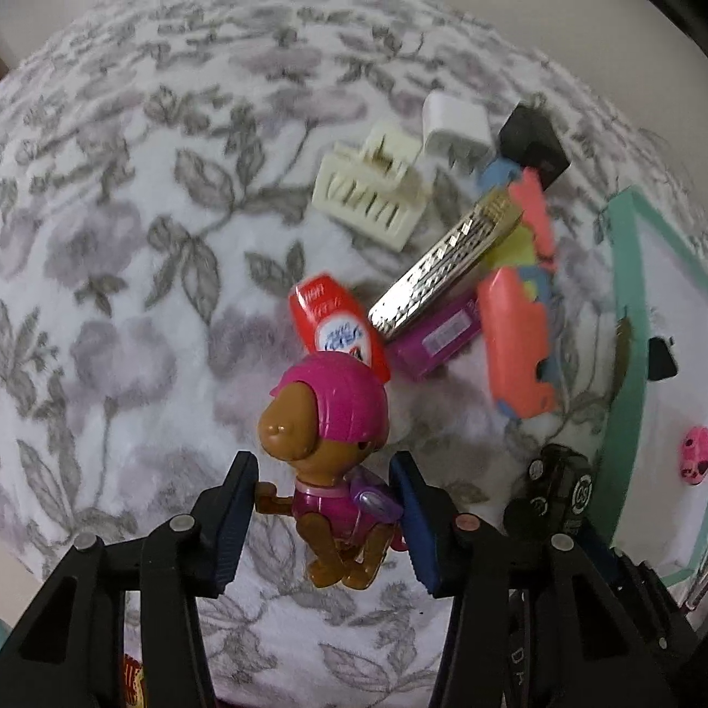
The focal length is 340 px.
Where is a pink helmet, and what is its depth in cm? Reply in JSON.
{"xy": [350, 394], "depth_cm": 9.2}
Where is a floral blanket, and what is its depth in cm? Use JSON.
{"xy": [99, 256], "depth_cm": 14.4}
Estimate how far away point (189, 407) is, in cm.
14.0
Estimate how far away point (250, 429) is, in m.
0.140
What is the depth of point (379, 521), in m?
0.094
